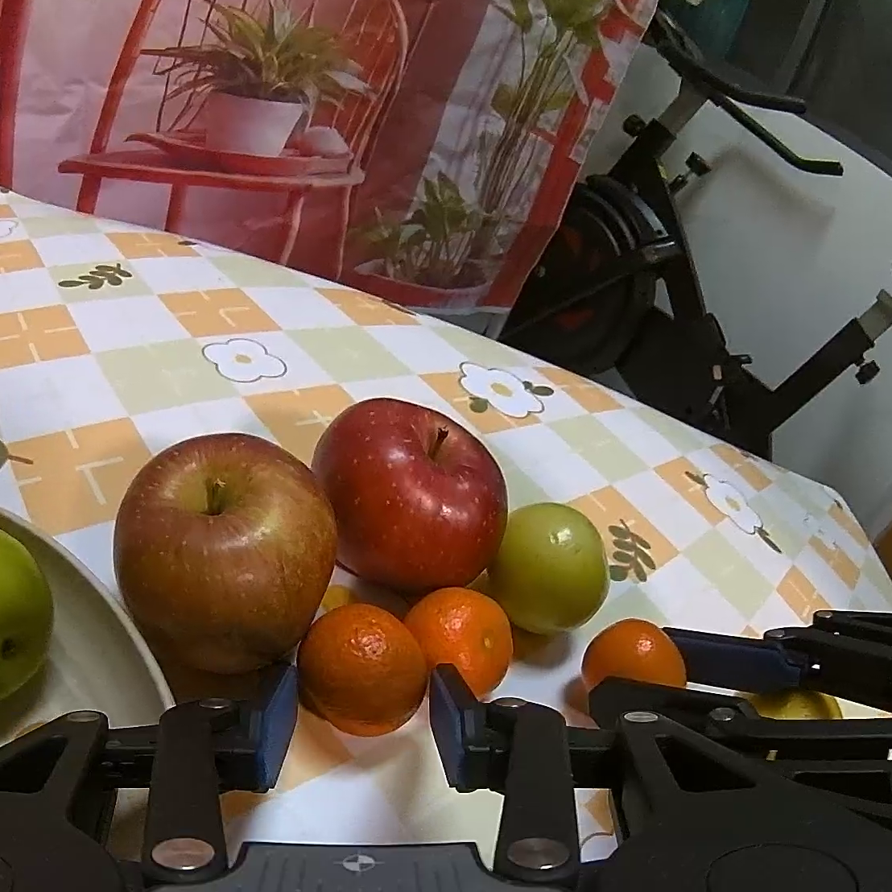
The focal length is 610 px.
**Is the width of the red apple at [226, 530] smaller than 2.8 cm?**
no

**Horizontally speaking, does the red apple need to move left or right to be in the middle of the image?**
right

